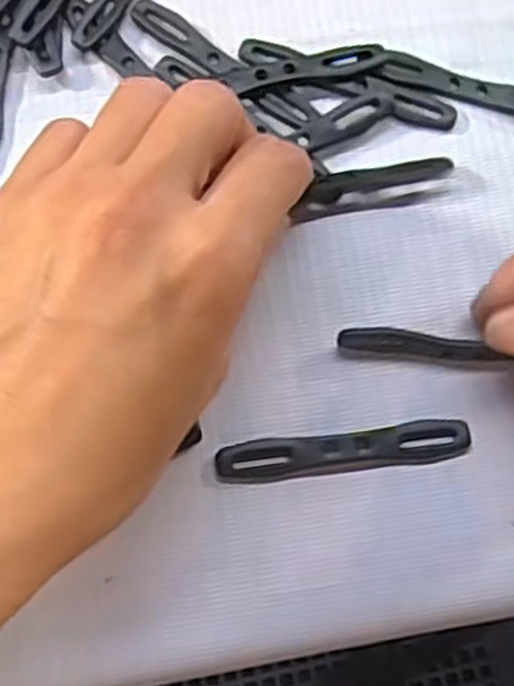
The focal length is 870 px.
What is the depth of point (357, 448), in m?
0.235
